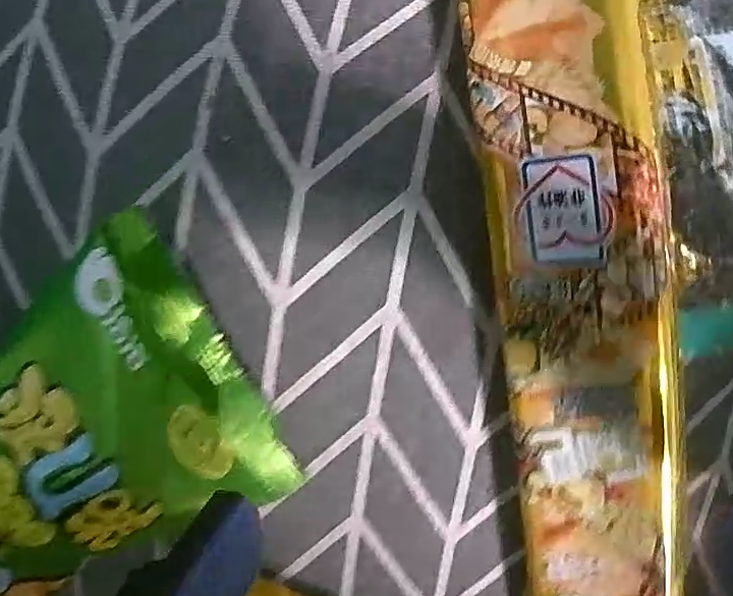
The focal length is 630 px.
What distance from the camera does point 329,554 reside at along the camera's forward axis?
0.540 ft

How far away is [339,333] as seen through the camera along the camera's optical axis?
0.513ft

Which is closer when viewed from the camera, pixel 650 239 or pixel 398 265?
pixel 650 239

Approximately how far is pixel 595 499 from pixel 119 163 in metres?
0.143

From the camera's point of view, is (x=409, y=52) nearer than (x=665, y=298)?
No

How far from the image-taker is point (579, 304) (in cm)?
12.8

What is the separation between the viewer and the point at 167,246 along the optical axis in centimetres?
15.1

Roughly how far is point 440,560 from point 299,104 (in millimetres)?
129

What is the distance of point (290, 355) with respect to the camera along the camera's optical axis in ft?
0.513

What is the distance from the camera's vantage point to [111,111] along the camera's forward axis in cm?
14.6

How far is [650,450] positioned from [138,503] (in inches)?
4.43

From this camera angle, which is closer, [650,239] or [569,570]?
[650,239]

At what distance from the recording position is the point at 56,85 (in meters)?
0.144

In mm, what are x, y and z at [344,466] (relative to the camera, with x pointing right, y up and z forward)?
(-7, -44, 161)

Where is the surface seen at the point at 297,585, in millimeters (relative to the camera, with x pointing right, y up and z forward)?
(-22, -81, 165)

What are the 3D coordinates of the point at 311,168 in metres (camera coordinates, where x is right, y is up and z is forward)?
(-0.014, 0.031, 0.151)

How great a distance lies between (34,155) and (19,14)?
4.0 centimetres

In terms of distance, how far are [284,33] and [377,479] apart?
0.385 feet

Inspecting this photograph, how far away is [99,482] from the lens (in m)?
0.117

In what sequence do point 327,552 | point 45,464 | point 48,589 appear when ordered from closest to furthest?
1. point 45,464
2. point 48,589
3. point 327,552

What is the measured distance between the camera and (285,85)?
0.147 m

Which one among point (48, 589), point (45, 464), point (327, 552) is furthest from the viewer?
point (327, 552)

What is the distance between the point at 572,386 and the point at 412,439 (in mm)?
47
